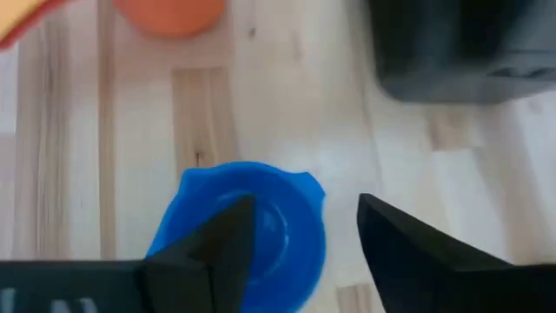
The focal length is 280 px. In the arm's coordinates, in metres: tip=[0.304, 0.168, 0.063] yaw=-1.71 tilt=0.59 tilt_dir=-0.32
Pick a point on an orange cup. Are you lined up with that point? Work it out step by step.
Orange cup: pixel (165, 17)
Going straight down, the gripper lands at: (285, 212)
Error right in the image ≈ -0.076 m
Error up in the image ≈ 0.112 m
Image right, in the arm's axes = (cos(yaw), sin(yaw)) = (cos(-1.71), sin(-1.71)) = (-0.139, -0.990)
Image up, in the arm's axes = (-sin(yaw), cos(yaw)) = (0.990, -0.139)
Move = error right × image right + error up × image up = -0.076 × (-0.139, -0.990) + 0.112 × (0.990, -0.139) = (0.121, 0.060) m
New position = tip + move = (0.304, 0.168) + (0.121, 0.060) = (0.425, 0.228) m
Length of the move = √(0.121² + 0.060²) = 0.135 m
Lined up (within 0.02 m)? 0.135 ≥ 0.02, so no
